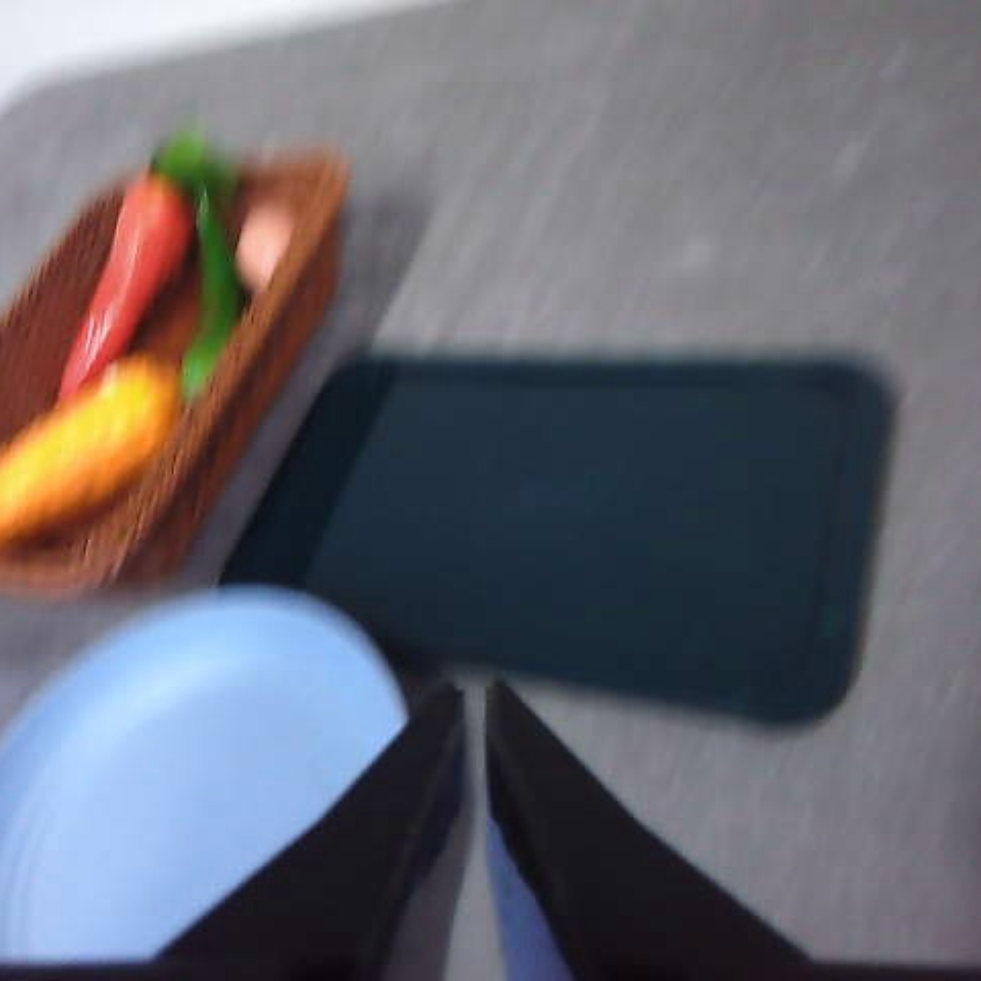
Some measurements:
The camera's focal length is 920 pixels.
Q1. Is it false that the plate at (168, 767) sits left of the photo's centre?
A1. No

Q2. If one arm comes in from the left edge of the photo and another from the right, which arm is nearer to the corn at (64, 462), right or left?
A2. Left

